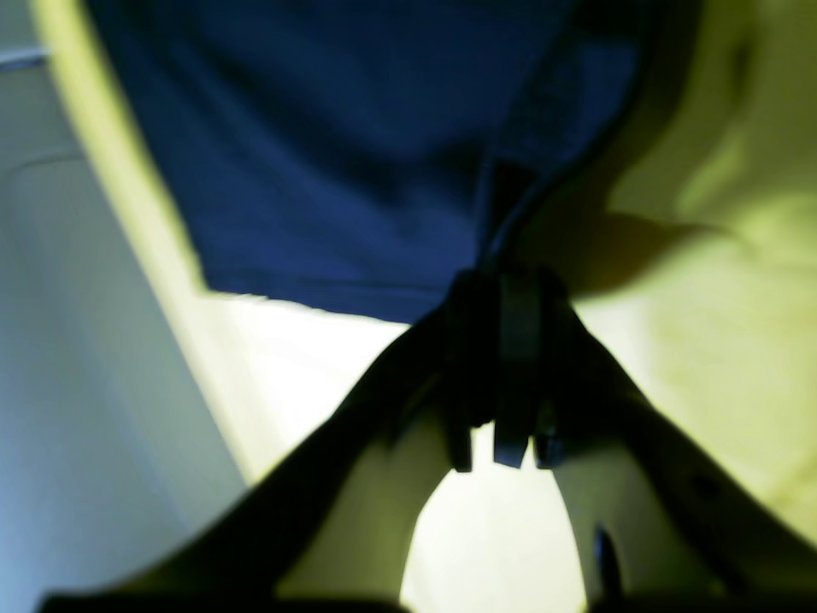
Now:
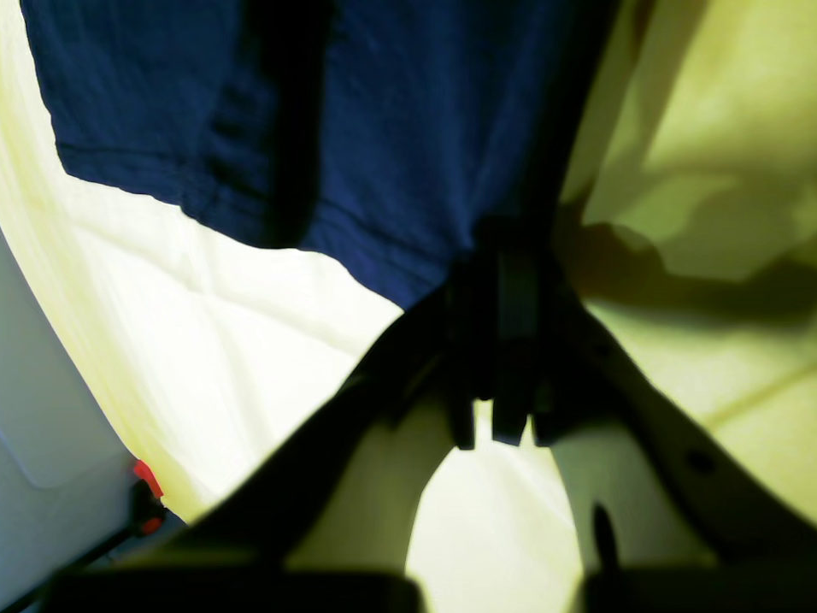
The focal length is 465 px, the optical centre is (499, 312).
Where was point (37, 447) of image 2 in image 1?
[203, 511]
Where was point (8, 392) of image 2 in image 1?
[183, 464]
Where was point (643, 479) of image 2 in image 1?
on the gripper
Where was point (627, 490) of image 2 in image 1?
on the gripper
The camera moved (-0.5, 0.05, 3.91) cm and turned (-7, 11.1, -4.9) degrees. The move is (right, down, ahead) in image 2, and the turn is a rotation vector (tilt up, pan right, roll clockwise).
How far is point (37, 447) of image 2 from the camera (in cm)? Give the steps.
In image 1: (203, 511)
Lens distortion: too large to triangulate
Estimated depth: about 54.6 cm
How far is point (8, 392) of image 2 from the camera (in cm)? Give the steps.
In image 1: (183, 464)
Lens distortion: too large to triangulate
Estimated depth: about 51.1 cm
